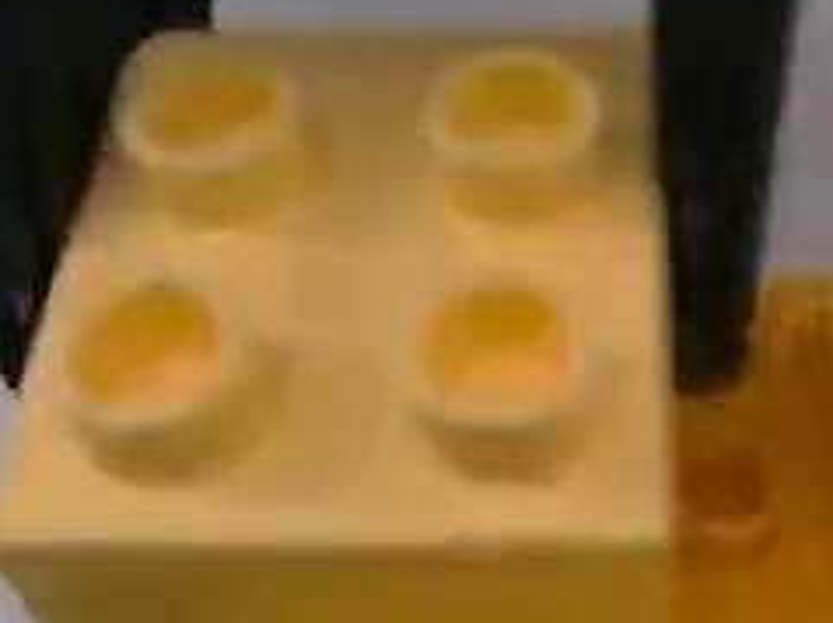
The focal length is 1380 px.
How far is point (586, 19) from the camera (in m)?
0.161
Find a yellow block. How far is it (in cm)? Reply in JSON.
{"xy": [344, 460], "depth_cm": 6.5}
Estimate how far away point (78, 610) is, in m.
0.068
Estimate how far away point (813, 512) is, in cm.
8.8
